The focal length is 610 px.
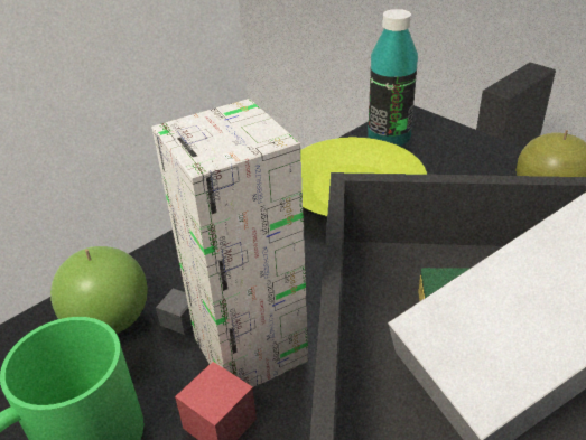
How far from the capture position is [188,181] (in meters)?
0.350

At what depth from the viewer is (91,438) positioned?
1.293 feet

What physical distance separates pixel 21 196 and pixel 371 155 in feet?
1.709

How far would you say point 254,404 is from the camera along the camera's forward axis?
46.1cm

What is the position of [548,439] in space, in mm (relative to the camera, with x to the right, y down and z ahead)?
(177, 152, 426)

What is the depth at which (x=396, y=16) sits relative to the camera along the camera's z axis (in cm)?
66.2

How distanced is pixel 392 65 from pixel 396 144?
0.337 ft

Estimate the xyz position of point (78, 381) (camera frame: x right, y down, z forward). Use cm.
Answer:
(-16.0, 12.1, 46.1)

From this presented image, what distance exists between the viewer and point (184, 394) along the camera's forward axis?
0.425 meters

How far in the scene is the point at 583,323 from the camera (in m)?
0.401

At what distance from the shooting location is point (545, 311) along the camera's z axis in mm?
412

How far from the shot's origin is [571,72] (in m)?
2.666

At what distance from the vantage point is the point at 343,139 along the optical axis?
721 millimetres

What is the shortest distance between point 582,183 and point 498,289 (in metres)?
0.176

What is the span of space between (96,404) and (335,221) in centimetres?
23.3

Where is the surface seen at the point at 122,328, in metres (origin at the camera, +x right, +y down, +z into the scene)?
(-0.139, 0.089, 0.502)
